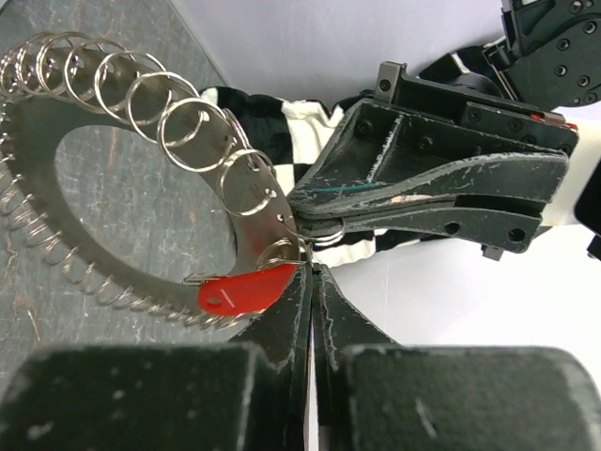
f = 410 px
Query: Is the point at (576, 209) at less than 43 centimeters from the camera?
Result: yep
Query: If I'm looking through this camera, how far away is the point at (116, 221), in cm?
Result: ~51 centimeters
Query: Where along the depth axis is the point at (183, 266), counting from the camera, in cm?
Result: ~62 centimeters
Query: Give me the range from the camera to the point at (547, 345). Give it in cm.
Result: ~75 centimeters
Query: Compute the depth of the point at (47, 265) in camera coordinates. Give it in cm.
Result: ~42 centimeters
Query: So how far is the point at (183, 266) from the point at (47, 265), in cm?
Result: ~22 centimeters
